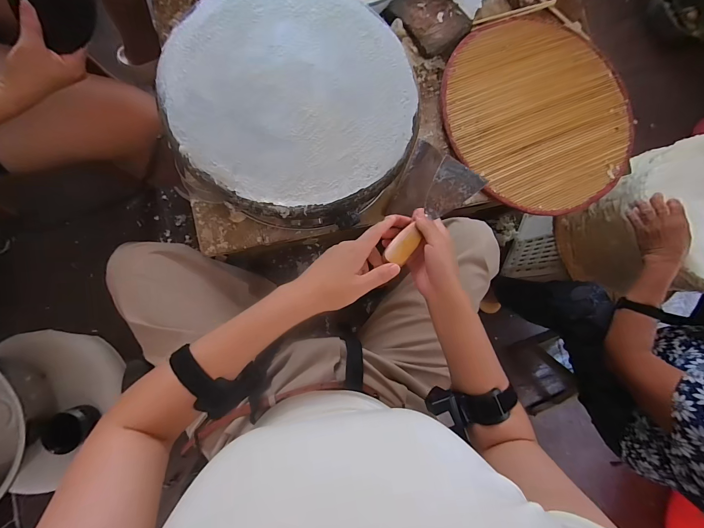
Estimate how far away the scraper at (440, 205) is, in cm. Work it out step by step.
Endpoints: (465, 165), (399, 266)
Actual size ~ 15.9 cm
Apparent size = sqrt((465 - 399)**2 + (266 - 165)**2) = 121 px
Focal length ~ 310 px
Depth = focal length * actual size / apparent size = 310 * 15.9 / 121 = 40.7 cm
